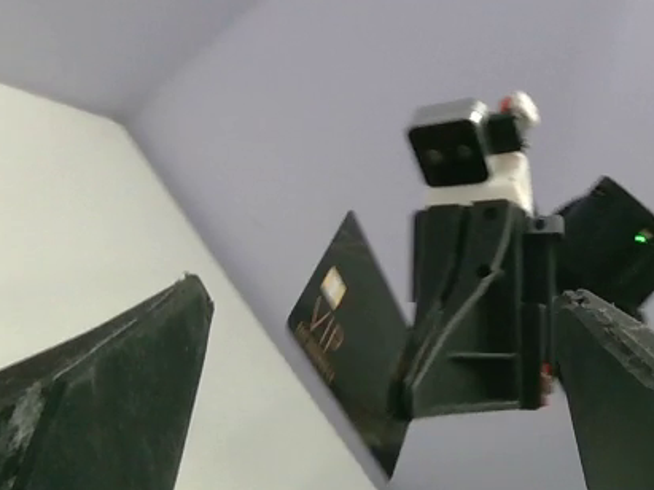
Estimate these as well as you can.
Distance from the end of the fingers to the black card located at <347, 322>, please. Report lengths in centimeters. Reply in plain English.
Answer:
Right now, the black card located at <347, 322> is 6.5 cm from the gripper tips.
